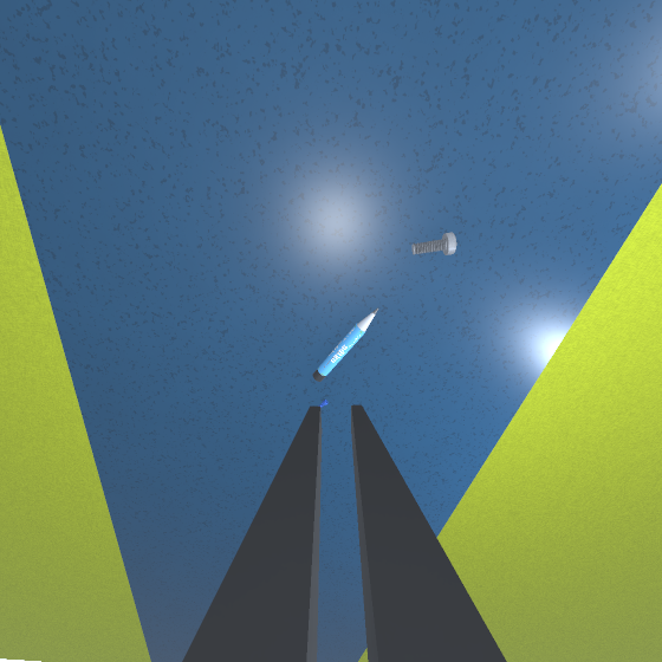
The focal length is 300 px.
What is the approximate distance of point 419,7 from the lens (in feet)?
0.659

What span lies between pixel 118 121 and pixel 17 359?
1.547 meters

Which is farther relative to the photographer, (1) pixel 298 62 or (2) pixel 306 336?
(2) pixel 306 336

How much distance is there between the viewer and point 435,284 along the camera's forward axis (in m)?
0.292

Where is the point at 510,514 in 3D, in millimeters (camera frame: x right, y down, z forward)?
(1043, 1070, 1728)

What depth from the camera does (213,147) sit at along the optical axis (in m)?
0.239

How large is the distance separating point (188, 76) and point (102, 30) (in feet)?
0.197

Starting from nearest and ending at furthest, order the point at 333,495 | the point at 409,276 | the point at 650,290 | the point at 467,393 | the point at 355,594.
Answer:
the point at 409,276 < the point at 467,393 < the point at 333,495 < the point at 355,594 < the point at 650,290

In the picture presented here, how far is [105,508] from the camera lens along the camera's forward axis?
172.0cm

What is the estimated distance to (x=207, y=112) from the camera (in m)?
0.229

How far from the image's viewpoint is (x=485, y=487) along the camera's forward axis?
1613 mm

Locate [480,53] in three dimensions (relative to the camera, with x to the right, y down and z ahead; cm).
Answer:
(10.7, -19.8, 21.2)

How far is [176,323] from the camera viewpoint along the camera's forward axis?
1.030 ft

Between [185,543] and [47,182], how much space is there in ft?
1.836

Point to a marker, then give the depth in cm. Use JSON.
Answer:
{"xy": [343, 348], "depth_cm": 31.3}

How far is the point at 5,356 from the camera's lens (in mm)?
1228

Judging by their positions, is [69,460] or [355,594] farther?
[69,460]

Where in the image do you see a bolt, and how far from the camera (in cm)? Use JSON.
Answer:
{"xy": [434, 245], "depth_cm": 26.2}

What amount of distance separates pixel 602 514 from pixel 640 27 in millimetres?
2407
